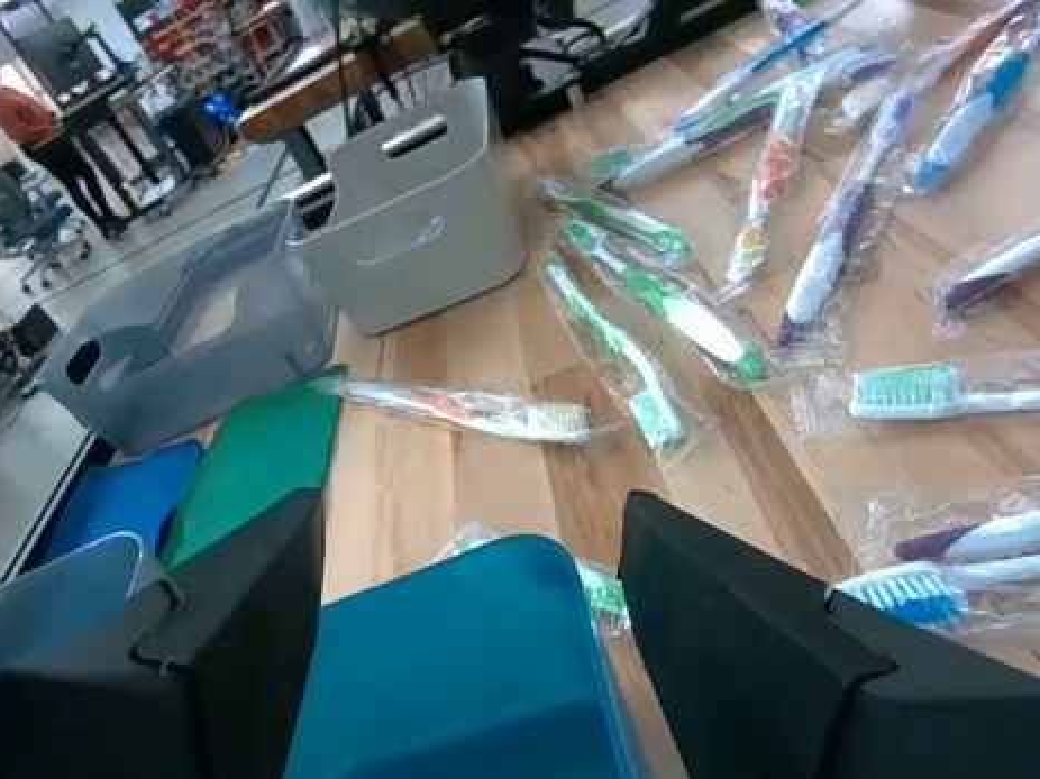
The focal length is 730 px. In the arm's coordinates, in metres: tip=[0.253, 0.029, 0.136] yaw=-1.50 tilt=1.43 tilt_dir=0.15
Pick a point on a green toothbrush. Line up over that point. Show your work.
Green toothbrush: pixel (652, 407)
Going straight down, the gripper lands: below the image
Error right in the image ≈ 0.042 m
Error up in the image ≈ 0.186 m
Image right, in the arm's axes = (cos(yaw), sin(yaw)) = (cos(-1.50), sin(-1.50)) = (0.071, -0.997)
Image up, in the arm's axes = (-sin(yaw), cos(yaw)) = (0.997, 0.071)
Move = error right × image right + error up × image up = 0.042 × (0.071, -0.997) + 0.186 × (0.997, 0.071) = (0.188, -0.029) m
Target = tip + move = (0.253, 0.029) + (0.188, -0.029) = (0.441, 0.000) m
Length of the move = √(0.188² + (-0.029)²) = 0.190 m
Lined up to begin with (within 0.02 m)? 0.190 ≥ 0.02, so no
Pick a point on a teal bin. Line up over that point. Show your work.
Teal bin: pixel (463, 710)
Going straight down, the gripper lands: below the image
Error right in the image ≈ -0.055 m
Error up in the image ≈ 0.070 m
Image right, in the arm's axes = (cos(yaw), sin(yaw)) = (cos(-1.50), sin(-1.50)) = (0.071, -0.997)
Image up, in the arm's axes = (-sin(yaw), cos(yaw)) = (0.997, 0.071)
Move = error right × image right + error up × image up = -0.055 × (0.071, -0.997) + 0.070 × (0.997, 0.071) = (0.066, 0.060) m
Target = tip + move = (0.253, 0.029) + (0.066, 0.060) = (0.319, 0.089) m
Length of the move = √(0.066² + 0.060²) = 0.089 m
Lined up to begin with (within 0.02 m)? 0.089 ≥ 0.02, so no
